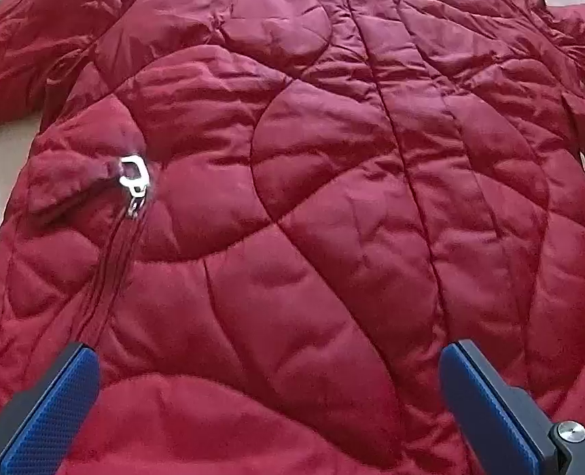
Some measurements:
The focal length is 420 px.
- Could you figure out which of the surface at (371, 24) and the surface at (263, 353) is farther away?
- The surface at (371, 24).
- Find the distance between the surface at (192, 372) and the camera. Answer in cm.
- 19.6 cm.
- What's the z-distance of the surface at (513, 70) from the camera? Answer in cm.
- 31.4 cm.
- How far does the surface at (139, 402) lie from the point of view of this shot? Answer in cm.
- 18.4 cm.
